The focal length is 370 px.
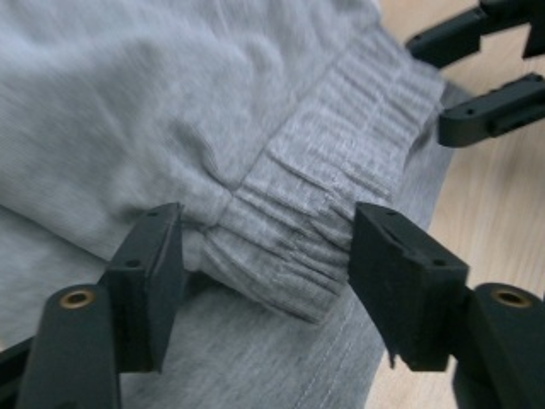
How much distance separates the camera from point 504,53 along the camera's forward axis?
0.30 meters

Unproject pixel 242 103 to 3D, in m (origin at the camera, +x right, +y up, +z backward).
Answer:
(-0.010, 0.033, -0.119)

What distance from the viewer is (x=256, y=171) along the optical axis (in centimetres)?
10.6

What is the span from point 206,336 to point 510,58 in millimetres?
315

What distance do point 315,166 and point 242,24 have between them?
0.07m

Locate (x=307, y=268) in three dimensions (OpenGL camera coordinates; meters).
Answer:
(0.009, -0.017, -0.101)

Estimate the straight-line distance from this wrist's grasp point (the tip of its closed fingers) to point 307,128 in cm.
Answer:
3.3

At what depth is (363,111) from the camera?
0.441 feet

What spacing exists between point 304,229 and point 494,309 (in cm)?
4.8

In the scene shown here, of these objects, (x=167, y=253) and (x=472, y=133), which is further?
(x=472, y=133)

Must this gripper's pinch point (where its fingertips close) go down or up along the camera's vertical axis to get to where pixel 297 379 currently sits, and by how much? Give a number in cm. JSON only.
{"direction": "down", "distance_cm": 5.5}

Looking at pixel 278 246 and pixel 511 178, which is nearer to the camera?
pixel 278 246

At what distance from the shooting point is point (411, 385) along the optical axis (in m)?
0.15

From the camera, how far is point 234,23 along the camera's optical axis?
0.15 meters

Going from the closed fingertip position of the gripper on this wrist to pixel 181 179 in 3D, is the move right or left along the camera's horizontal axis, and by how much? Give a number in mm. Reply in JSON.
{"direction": "left", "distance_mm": 25}

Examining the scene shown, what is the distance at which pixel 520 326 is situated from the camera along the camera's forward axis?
6.0 cm

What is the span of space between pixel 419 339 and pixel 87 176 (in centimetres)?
9.5

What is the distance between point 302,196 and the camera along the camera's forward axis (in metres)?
0.10

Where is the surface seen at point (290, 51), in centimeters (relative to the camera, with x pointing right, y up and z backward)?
(0.6, 5.8, -14.0)

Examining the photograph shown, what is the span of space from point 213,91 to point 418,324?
0.09 meters

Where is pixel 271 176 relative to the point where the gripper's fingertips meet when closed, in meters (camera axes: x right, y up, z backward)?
(0.000, 0.014, 0.008)

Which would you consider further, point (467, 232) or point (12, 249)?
point (467, 232)

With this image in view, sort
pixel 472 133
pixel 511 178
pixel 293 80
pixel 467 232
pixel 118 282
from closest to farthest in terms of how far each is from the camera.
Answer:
pixel 118 282 < pixel 293 80 < pixel 472 133 < pixel 467 232 < pixel 511 178

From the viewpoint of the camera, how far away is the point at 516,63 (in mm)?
302

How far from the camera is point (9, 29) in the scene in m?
0.12

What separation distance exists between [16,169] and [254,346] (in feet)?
0.31

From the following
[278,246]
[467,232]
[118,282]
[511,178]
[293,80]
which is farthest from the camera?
[511,178]
